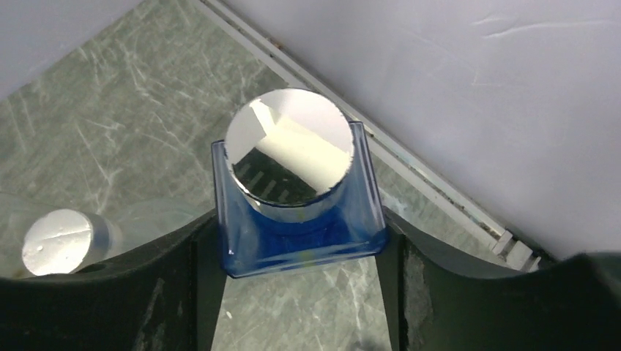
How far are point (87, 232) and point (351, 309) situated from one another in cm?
28.5

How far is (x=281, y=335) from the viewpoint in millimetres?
348

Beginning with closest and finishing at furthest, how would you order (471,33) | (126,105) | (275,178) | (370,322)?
(275,178), (471,33), (370,322), (126,105)

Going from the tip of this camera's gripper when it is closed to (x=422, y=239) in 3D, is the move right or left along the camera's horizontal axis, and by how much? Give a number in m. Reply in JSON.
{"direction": "right", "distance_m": 0.039}

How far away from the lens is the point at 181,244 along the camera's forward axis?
94 mm

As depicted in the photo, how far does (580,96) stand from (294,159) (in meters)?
0.26

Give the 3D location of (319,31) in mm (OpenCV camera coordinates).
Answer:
(4, -182, 406)

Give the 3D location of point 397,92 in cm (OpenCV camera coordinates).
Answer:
(9.9, -9.9, 38.6)

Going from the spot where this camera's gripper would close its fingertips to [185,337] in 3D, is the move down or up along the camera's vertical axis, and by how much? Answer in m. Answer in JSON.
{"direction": "down", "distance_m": 0.030}

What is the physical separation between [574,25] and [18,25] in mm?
576

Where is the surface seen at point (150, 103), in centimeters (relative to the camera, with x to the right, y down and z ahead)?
(-22.7, -9.7, 43.2)

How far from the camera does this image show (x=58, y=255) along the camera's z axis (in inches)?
5.75

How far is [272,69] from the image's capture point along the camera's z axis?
0.45 meters

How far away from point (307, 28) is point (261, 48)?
8.7cm

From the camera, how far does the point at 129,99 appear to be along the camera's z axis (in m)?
0.43

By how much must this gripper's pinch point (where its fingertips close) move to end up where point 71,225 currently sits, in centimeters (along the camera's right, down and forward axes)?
(-11.1, 0.6, 0.1)

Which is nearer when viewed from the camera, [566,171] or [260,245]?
[260,245]

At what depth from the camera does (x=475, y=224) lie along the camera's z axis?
39.3cm

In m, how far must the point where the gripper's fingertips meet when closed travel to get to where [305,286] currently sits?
0.24

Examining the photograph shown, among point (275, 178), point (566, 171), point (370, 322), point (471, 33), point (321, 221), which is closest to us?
point (275, 178)

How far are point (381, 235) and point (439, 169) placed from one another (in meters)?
0.35

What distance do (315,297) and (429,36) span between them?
0.30 metres

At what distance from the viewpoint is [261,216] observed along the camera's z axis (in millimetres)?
109

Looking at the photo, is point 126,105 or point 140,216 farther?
point 126,105

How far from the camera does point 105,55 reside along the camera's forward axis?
17.84 inches

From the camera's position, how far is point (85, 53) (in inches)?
17.87

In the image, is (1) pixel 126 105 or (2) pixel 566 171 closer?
(2) pixel 566 171
